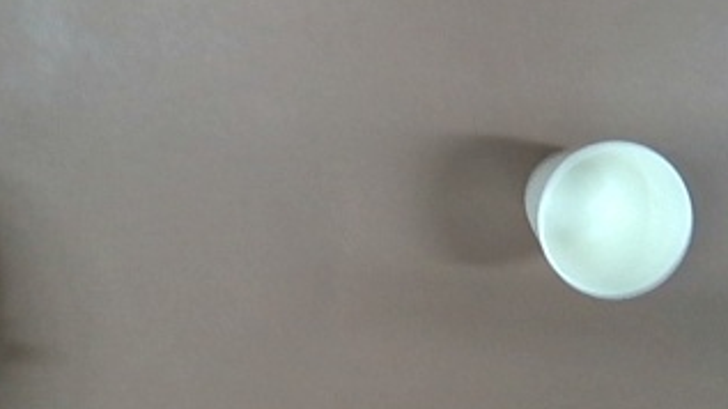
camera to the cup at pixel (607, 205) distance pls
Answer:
roughly 46.4cm
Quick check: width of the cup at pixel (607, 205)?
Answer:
roughly 7.7cm
